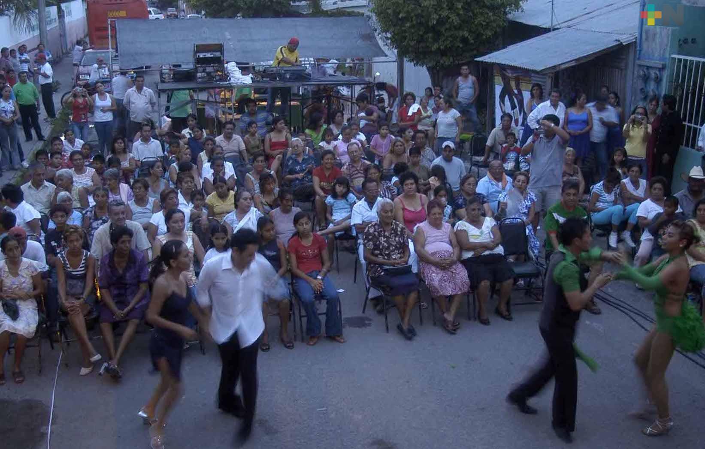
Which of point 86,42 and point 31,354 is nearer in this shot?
point 31,354

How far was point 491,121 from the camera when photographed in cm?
1697

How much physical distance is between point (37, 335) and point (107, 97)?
8.39 metres

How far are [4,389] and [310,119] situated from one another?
822 cm

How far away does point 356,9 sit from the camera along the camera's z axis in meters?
33.0

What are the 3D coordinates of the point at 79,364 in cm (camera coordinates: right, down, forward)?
(-250, 128, 741)

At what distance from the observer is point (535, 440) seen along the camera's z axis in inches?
228

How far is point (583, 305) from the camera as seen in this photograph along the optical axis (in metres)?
5.43

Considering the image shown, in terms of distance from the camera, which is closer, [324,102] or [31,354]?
[31,354]

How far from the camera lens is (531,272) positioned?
8.39m

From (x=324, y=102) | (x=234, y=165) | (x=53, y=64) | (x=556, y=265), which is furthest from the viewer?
(x=53, y=64)

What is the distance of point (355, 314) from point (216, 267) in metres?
3.13

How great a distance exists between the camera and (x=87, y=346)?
23.7 feet

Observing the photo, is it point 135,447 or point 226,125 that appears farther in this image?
point 226,125

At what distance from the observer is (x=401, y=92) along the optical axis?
2038 cm

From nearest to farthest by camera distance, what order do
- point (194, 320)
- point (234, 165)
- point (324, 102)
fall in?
point (194, 320)
point (234, 165)
point (324, 102)

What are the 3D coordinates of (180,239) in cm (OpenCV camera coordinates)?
(-170, 15, 799)

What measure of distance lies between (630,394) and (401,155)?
223 inches

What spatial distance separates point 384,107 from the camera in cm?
1730

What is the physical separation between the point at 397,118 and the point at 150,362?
34.9ft

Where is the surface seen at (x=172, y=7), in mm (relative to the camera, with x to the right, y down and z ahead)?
(-15280, -18416, 68750)

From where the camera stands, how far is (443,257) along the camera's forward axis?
26.7ft

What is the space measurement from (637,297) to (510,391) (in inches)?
119
